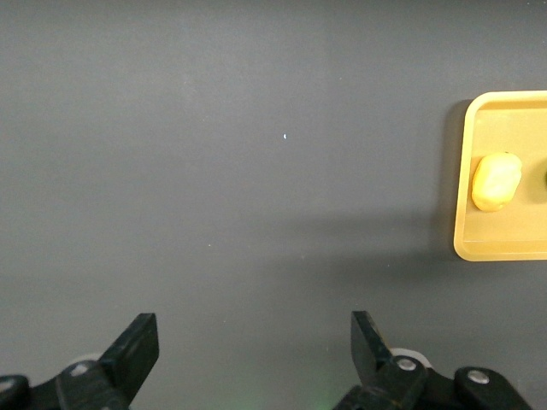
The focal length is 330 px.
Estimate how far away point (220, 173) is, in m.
0.543
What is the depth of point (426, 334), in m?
0.602
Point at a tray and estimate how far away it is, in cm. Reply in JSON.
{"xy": [504, 121], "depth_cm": 51.7}
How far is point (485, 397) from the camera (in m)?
0.089
